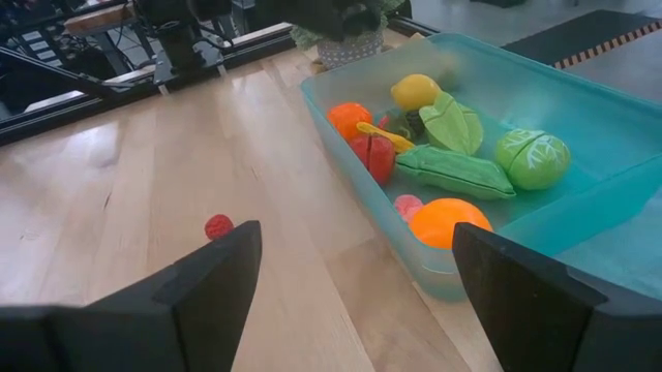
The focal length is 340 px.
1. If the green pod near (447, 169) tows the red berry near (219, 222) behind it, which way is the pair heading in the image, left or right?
right
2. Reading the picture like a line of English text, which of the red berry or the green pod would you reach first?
the red berry
